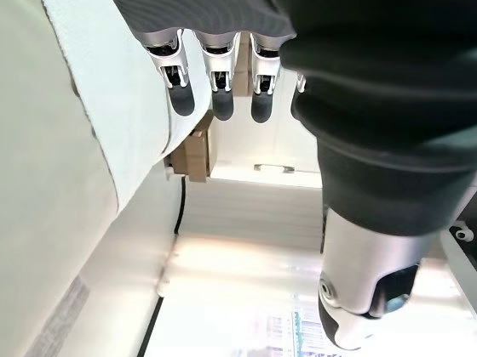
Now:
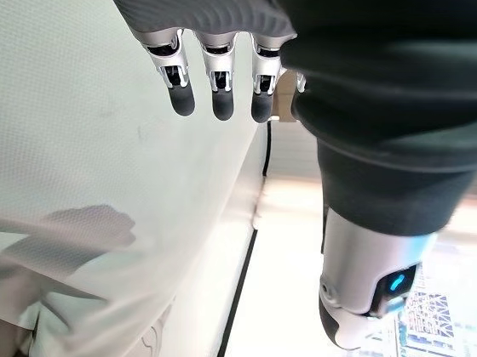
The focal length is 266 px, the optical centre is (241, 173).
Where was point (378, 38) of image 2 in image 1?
on the gripper
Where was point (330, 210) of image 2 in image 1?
on the gripper
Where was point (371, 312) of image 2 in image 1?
on the gripper
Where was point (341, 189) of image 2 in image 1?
on the gripper
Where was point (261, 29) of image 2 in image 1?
on the gripper
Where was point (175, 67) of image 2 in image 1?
on the gripper
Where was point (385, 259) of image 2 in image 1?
on the gripper
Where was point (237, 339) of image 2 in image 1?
out of view
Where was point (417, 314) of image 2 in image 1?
out of view
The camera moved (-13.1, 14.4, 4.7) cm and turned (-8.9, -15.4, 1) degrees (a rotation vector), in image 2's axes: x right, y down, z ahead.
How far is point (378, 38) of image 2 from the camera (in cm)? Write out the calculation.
In image 1: it moves with the camera, so can't triangulate
Depth by eye ≈ 4.6 cm
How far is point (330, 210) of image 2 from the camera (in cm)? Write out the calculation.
In image 1: it moves with the camera, so can't triangulate
Depth by eye ≈ 7.1 cm
